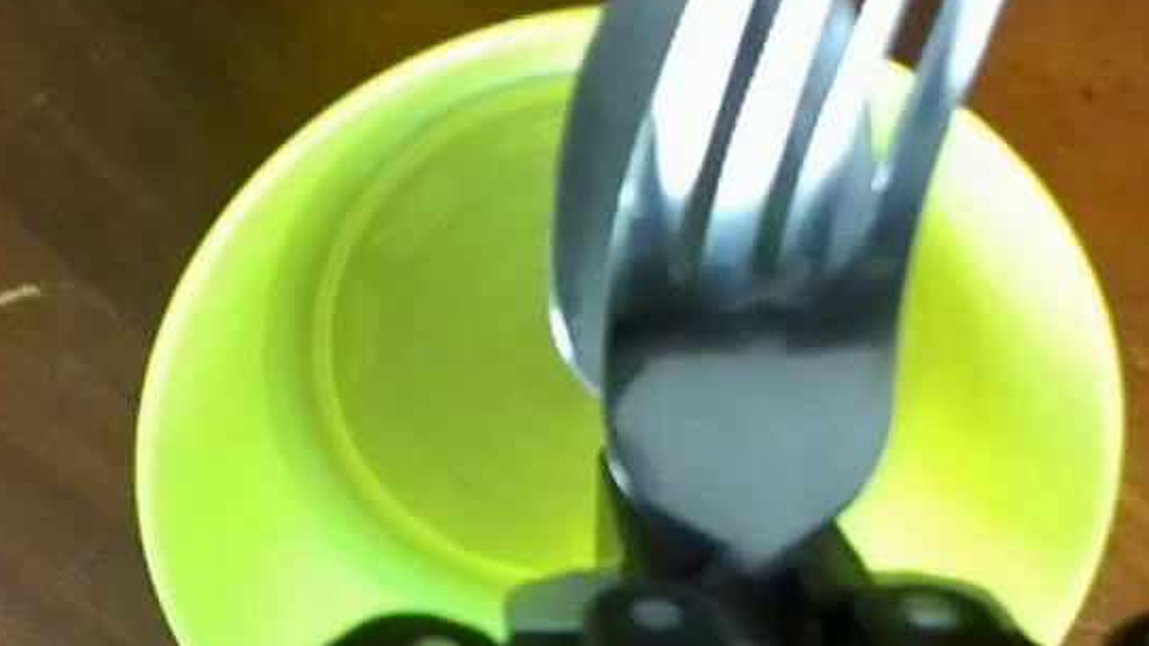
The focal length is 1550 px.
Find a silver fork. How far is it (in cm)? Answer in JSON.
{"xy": [766, 219], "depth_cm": 15.8}
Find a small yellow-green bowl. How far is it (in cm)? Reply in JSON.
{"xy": [372, 420], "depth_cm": 23.6}
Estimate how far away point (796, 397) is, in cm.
15.6
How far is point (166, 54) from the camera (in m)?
0.214
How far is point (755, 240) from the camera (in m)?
0.158
